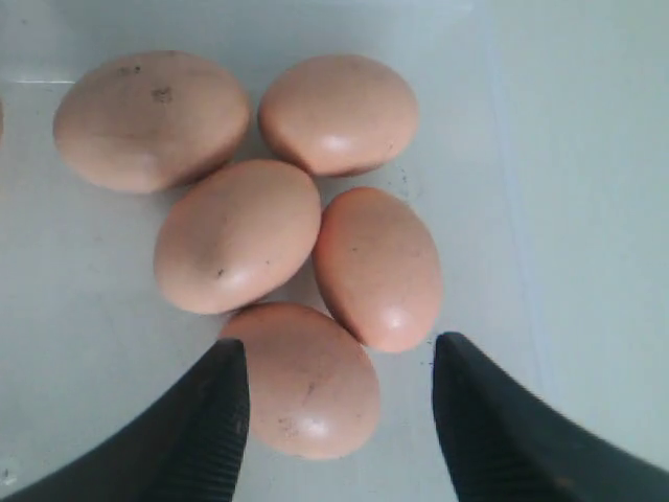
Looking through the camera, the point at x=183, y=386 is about 9.3 cm away.
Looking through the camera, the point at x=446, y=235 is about 22.4 cm away.
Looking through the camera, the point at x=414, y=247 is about 16.5 cm away.
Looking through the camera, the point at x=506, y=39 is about 25.0 cm away.
